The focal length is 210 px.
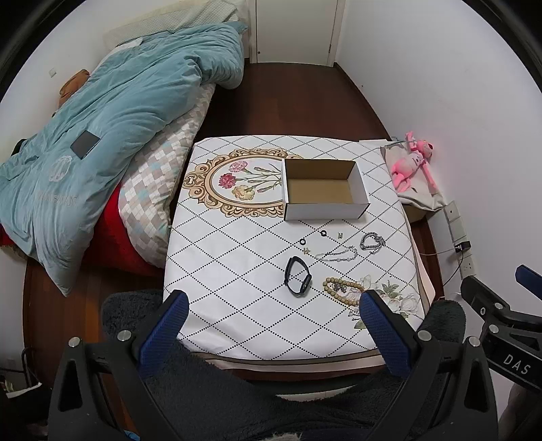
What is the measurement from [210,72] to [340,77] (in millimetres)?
1681

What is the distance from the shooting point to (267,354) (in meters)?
0.335

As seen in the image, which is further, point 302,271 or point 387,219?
point 387,219

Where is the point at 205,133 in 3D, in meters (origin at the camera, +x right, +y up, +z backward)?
(-0.430, 0.623, -1.184)

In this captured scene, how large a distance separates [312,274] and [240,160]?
335mm

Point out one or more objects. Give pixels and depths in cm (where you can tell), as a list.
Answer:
- black smart band (297, 276)
- wooden bead bracelet (342, 287)
- diamond-pattern cloth (236, 271): 40.0 cm
- small charm (339, 235): 43.3 cm
- teal duvet (118, 119): 37.1 cm
- empty open cardboard box (322, 188): 48.4 cm

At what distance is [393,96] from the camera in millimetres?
953

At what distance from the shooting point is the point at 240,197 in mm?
470

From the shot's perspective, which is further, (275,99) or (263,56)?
(263,56)

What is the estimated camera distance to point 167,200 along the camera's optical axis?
49.0 cm

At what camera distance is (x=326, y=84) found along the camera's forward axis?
4.984 ft

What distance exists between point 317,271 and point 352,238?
0.110 m

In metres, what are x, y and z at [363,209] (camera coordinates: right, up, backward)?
(0.195, 0.045, -0.413)

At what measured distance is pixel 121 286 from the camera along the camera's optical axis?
30.60 inches

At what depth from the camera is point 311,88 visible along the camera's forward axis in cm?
146.8

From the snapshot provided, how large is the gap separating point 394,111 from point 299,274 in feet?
4.167

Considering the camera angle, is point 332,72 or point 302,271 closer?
point 302,271

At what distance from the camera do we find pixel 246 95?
1.385 metres
